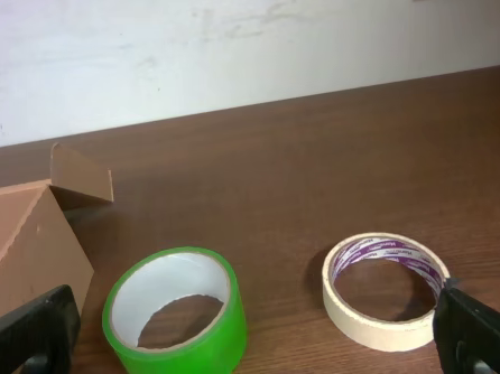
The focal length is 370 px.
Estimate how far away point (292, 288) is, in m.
0.294
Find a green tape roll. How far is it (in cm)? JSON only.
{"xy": [182, 272], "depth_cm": 28.0}
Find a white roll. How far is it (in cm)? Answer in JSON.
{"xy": [383, 335], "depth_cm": 23.1}
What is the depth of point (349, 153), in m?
0.450
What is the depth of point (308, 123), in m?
0.530
